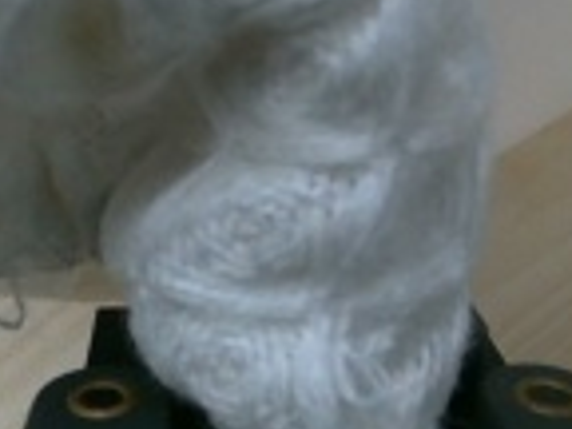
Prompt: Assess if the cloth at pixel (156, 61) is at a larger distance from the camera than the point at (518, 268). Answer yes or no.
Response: no

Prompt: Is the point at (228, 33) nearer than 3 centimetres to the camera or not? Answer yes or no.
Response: no

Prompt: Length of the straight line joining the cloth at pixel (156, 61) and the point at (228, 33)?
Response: 0.6 centimetres

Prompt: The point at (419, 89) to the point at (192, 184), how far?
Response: 1.9 centimetres

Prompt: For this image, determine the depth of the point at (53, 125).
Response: 6.7 centimetres

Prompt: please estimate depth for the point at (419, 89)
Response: 6.5 centimetres

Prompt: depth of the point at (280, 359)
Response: 6.8 centimetres

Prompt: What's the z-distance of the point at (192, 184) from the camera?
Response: 6.9 centimetres

